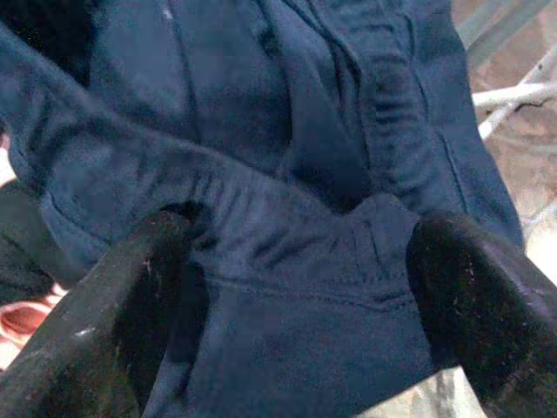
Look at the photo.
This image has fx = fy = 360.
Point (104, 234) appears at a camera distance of 104 mm.
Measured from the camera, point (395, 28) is 152 mm away.
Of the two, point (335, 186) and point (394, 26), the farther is point (394, 26).
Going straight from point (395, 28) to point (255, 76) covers 74 mm.
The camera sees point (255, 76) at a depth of 121 mm.
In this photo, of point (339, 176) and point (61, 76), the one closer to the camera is point (61, 76).
